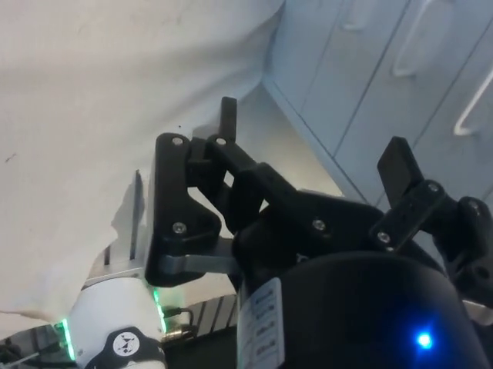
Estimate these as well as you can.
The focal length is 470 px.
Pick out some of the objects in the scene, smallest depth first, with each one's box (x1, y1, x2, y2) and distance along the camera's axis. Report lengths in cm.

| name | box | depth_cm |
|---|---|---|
| grey cabinet | [414, 26, 493, 198] | 34.8 |
| grey cabinet | [335, 0, 493, 204] | 35.2 |
| grey cabinet | [301, 0, 408, 155] | 42.0 |
| grey cabinet | [270, 0, 342, 111] | 49.8 |
| white cloth | [0, 0, 282, 337] | 50.9 |

